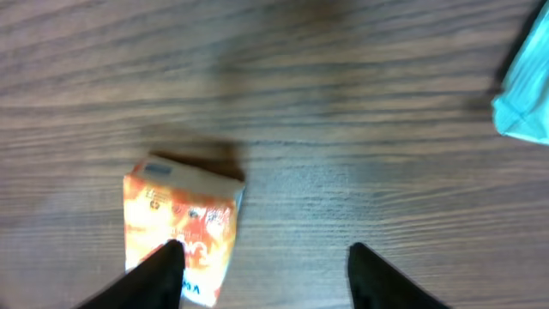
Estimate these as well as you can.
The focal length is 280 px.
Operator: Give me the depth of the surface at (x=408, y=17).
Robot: 0.101 meters.
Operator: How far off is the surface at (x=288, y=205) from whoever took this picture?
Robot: 0.151 meters.
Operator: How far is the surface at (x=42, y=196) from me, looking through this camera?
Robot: 0.162 meters.
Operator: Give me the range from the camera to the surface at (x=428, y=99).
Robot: 0.116 meters.
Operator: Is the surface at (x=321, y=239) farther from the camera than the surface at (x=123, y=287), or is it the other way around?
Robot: The surface at (x=321, y=239).
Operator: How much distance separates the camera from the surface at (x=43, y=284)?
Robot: 0.210 meters.
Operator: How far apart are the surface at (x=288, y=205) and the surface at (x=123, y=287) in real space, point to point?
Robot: 0.099 meters.
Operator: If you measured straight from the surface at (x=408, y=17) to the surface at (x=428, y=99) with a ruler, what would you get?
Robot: 0.035 meters.
